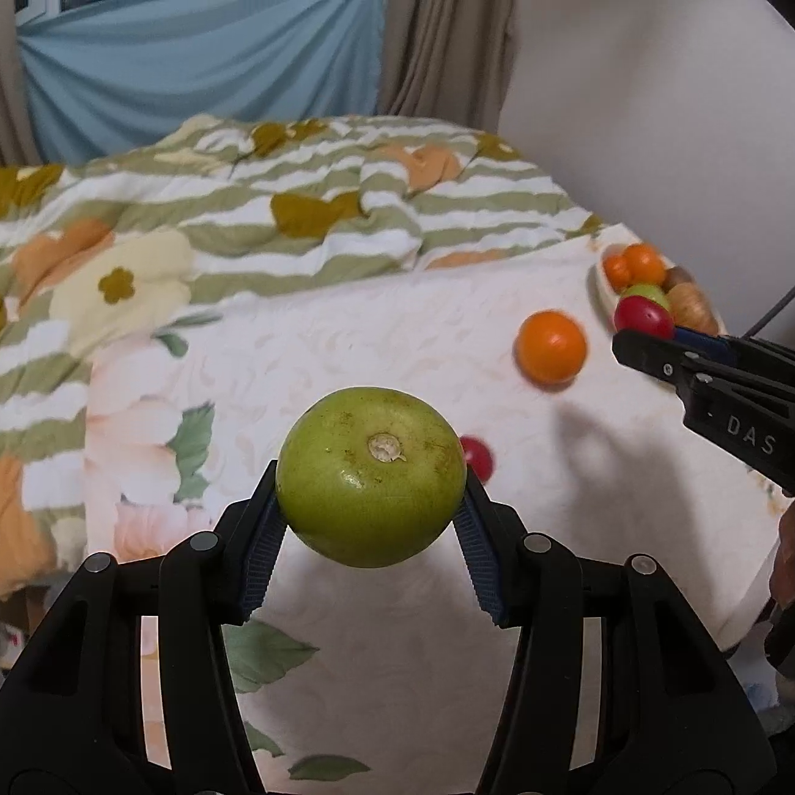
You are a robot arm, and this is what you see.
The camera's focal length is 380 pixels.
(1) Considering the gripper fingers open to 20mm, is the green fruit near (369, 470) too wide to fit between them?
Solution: yes
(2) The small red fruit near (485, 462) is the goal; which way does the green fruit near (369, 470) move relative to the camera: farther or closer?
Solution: farther
